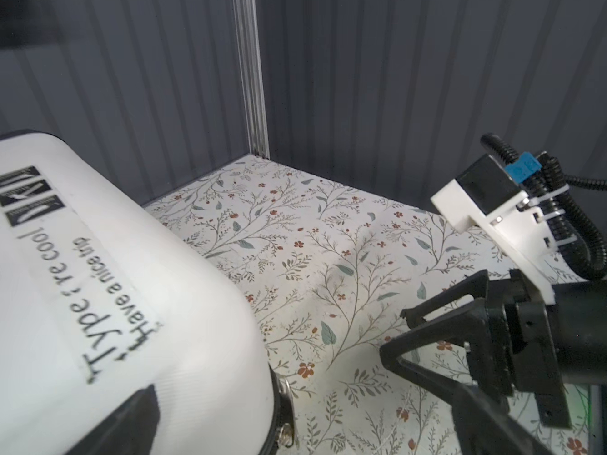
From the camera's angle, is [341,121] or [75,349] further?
[341,121]

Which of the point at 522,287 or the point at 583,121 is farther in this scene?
the point at 583,121

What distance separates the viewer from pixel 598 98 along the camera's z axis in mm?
414

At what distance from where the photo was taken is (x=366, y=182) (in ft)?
2.327

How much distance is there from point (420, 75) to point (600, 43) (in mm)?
228

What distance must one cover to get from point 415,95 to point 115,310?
22.48 inches

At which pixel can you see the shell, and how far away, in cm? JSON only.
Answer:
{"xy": [9, 288], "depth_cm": 13.9}

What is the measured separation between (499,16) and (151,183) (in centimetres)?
67.0

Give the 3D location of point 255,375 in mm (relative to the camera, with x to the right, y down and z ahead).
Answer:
(-22, 63, 139)

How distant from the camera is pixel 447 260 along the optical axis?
465 mm

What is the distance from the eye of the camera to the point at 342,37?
0.589 metres

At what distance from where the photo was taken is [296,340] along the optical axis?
1.205ft

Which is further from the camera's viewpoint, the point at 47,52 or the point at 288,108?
the point at 288,108

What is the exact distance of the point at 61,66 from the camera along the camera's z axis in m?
0.476

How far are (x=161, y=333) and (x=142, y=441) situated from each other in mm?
40

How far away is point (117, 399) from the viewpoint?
0.345 ft

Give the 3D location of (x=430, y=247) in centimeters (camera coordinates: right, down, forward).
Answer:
(20.3, 3.0, 48.9)

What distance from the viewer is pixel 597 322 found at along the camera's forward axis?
16.9 centimetres
